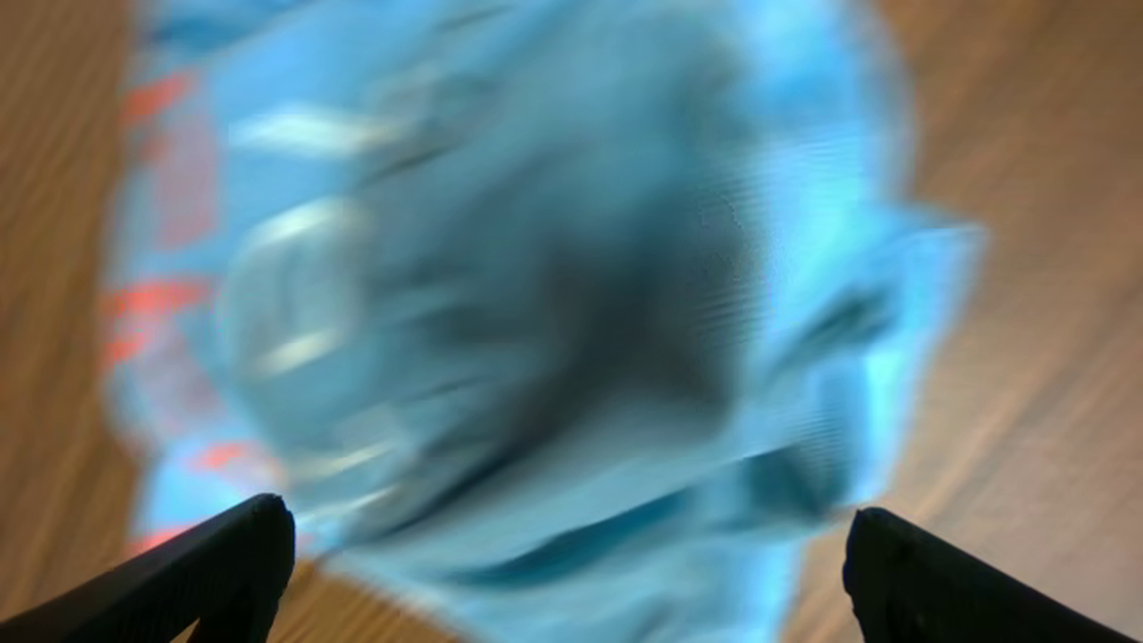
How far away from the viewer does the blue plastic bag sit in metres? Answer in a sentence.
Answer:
The estimated depth of the blue plastic bag from the camera is 0.19 m.
